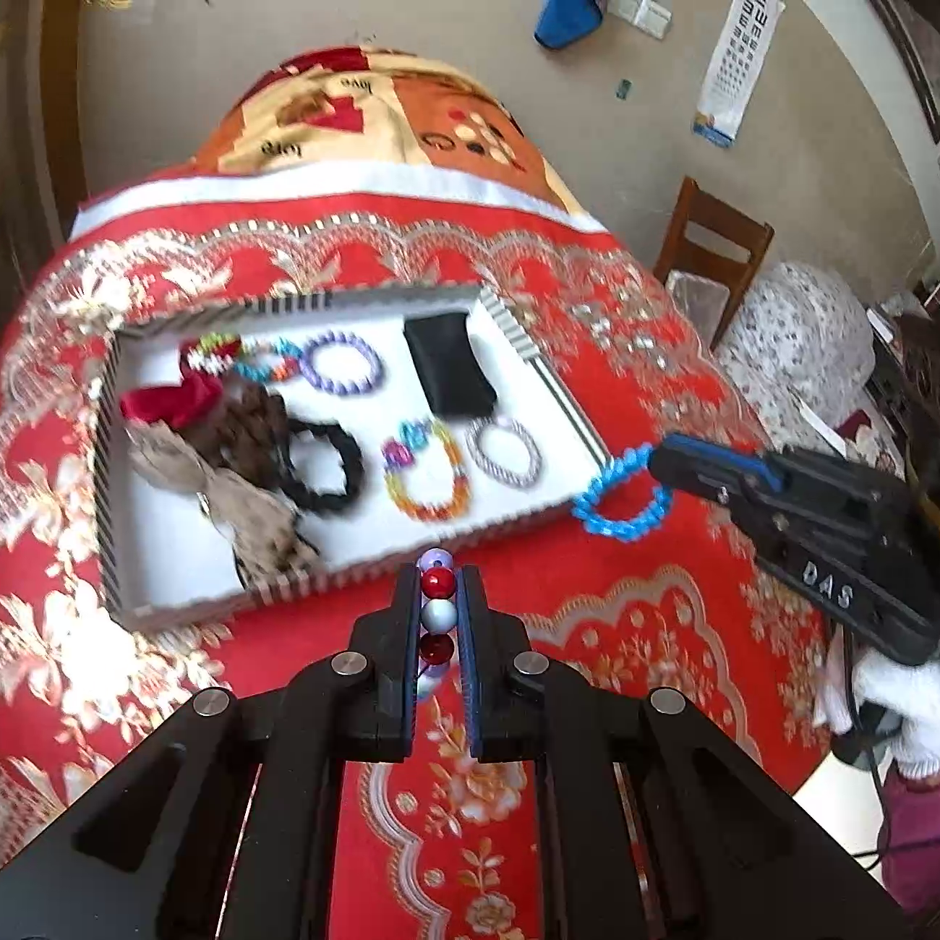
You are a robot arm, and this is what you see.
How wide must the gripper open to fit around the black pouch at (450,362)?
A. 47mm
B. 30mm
A. 47mm

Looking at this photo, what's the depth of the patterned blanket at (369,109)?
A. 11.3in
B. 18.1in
B. 18.1in

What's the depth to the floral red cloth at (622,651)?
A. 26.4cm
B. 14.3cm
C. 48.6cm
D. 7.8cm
A. 26.4cm

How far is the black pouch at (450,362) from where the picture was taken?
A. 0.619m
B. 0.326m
B. 0.326m

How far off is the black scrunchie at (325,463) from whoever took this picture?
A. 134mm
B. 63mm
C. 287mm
C. 287mm

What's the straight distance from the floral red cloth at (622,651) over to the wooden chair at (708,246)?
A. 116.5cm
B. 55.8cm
A. 116.5cm

